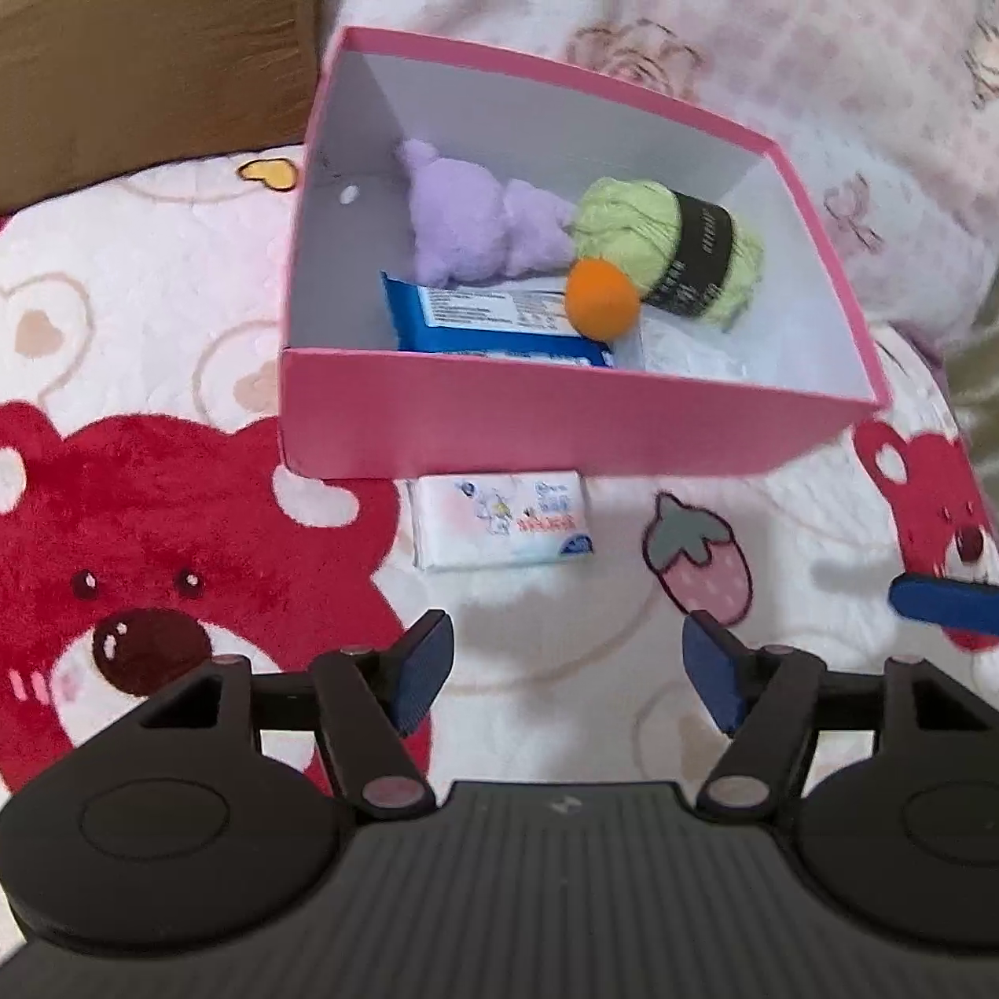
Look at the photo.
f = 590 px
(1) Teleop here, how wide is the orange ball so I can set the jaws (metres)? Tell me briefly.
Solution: Somewhere near 0.042 m.
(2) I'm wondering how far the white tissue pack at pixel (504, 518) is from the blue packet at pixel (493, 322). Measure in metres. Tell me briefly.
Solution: Roughly 0.099 m in a straight line.
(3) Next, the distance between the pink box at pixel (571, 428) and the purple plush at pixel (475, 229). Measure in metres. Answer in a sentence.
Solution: I'd say 0.134 m.
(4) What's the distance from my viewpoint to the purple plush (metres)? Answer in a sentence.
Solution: The depth is 0.290 m.
